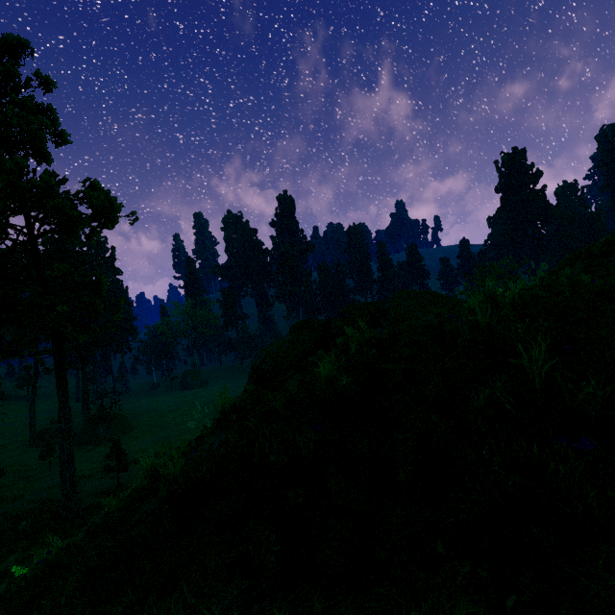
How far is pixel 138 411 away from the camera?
59438 mm

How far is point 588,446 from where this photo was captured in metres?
1.25

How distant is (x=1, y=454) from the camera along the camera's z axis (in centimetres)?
4312

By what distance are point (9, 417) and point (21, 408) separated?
5.73 meters

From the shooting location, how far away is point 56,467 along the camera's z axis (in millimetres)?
35281

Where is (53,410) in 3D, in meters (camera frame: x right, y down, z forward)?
(-54.19, 22.02, 65.56)

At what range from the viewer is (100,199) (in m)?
18.2

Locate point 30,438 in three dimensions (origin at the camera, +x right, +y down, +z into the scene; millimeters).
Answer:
(-41218, 19502, 45719)

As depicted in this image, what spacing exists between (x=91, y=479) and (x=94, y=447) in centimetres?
1728

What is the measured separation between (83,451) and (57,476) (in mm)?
10891

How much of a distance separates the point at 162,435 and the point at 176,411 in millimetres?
15993

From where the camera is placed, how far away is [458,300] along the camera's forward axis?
1078 centimetres

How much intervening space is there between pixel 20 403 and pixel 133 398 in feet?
74.4

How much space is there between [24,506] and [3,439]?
121 ft

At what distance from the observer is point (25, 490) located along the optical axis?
2762 centimetres

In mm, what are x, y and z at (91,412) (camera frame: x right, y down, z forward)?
(-44418, 21665, 63312)

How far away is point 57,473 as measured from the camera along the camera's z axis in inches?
1283

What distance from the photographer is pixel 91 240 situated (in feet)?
68.5
